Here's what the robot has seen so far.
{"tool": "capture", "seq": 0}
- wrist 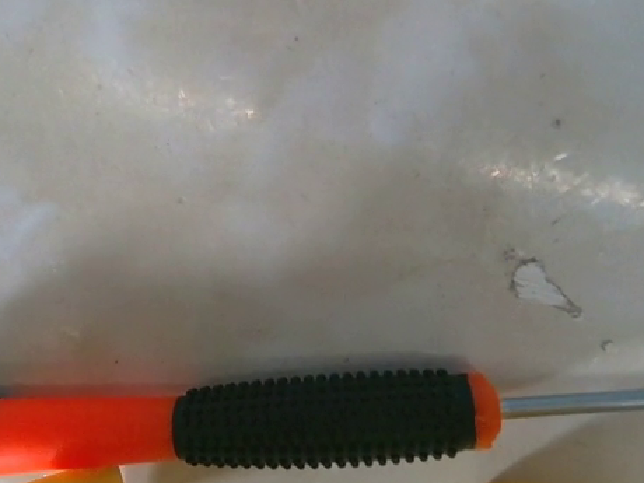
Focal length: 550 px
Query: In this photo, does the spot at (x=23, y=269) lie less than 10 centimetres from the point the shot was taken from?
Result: yes
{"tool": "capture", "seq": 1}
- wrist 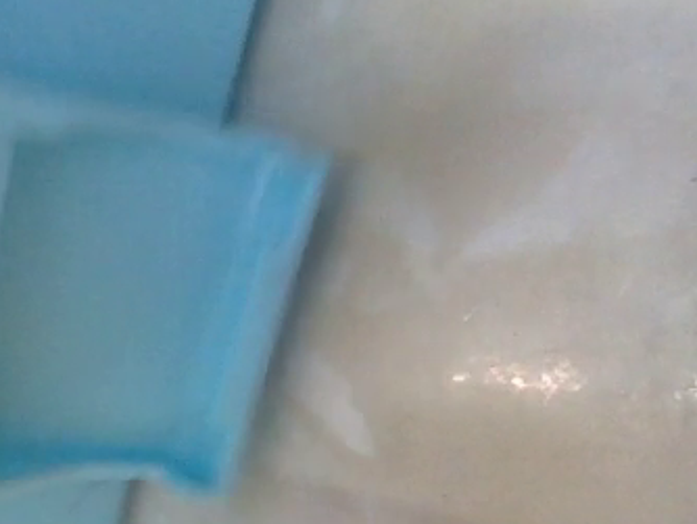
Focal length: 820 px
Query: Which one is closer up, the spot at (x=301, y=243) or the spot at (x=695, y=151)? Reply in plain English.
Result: The spot at (x=695, y=151) is closer to the camera.
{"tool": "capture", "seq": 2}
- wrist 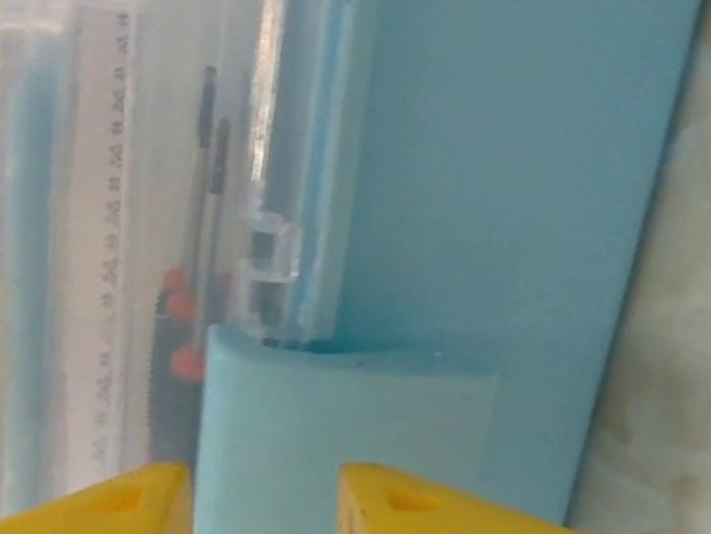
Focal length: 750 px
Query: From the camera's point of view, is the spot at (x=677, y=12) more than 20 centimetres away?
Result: no
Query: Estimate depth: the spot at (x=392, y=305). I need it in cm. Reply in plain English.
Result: Estimated at 13.7 centimetres.
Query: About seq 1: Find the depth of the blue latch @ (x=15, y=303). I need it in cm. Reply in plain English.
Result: Around 9.4 centimetres.
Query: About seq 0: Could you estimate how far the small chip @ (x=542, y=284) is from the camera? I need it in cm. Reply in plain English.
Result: Close to 8.0 centimetres.
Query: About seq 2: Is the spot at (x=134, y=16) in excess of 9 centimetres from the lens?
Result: yes
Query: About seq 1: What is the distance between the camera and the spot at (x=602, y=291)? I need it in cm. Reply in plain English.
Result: I'd say 8.9 centimetres.
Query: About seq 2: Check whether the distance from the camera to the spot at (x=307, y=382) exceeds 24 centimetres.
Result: no
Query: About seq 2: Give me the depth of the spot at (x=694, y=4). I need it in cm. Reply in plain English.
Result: It's about 14.0 centimetres away.
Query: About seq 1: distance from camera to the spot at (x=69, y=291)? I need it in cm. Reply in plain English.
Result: Approximately 9.8 centimetres.
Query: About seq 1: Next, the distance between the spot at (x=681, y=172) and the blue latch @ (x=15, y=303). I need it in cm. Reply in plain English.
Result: About 7.4 centimetres.
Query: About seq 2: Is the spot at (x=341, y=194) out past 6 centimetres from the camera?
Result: yes
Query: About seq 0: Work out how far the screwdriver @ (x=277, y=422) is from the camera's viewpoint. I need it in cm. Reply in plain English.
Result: Depth: 7.9 centimetres.
